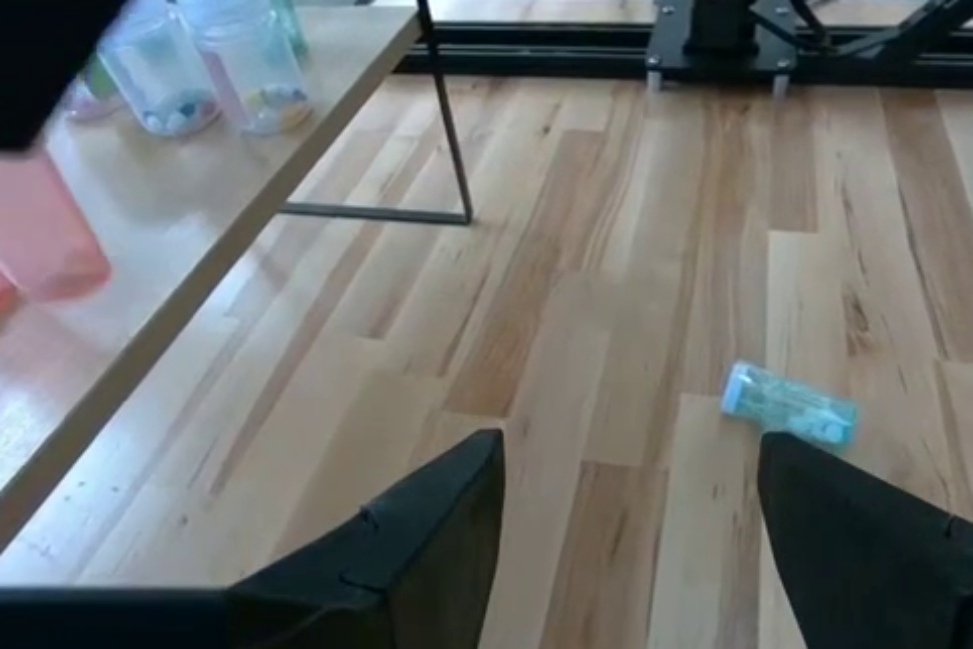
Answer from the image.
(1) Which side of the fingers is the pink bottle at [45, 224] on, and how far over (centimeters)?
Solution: 17.8 centimeters left.
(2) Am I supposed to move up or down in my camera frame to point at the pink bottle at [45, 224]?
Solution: Up.
